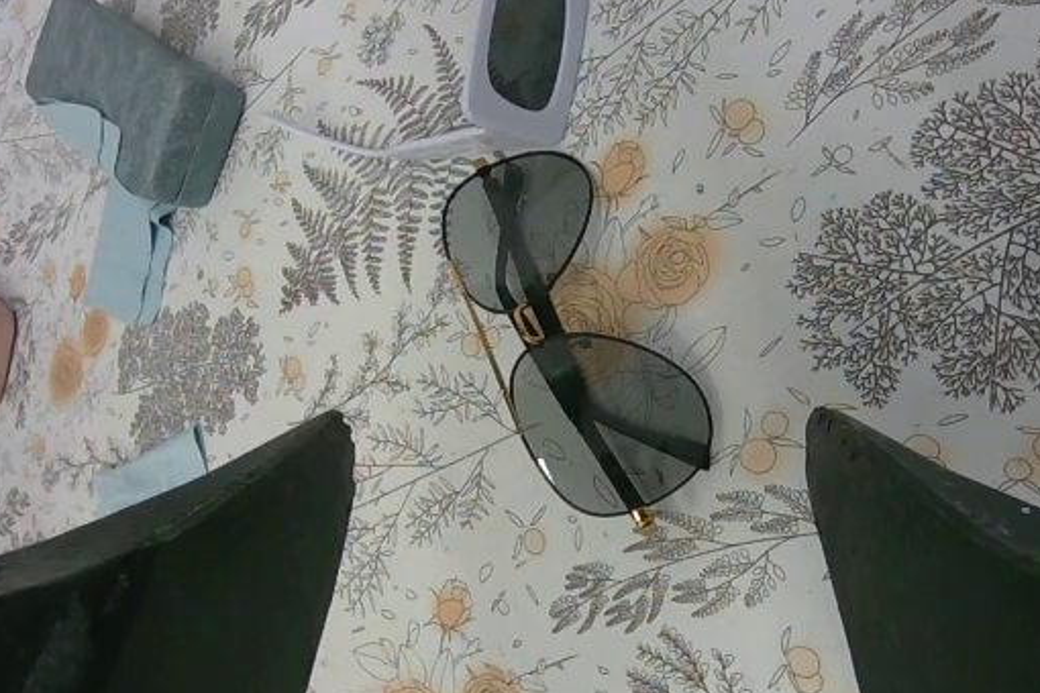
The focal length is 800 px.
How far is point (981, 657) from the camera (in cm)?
8.4
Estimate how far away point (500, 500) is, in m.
0.293
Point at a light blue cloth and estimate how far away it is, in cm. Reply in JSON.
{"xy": [135, 239], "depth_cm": 43.8}
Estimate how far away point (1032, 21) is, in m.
0.210
